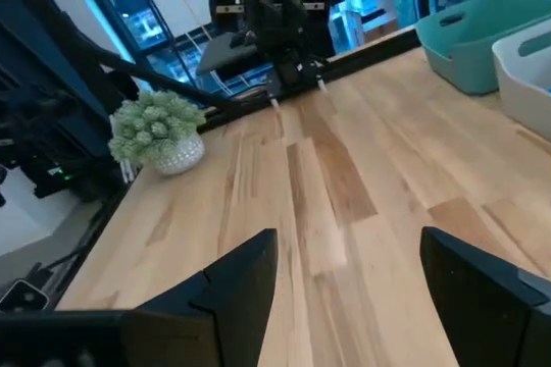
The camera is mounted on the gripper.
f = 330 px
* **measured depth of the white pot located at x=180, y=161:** 22in
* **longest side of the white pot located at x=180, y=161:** 3in
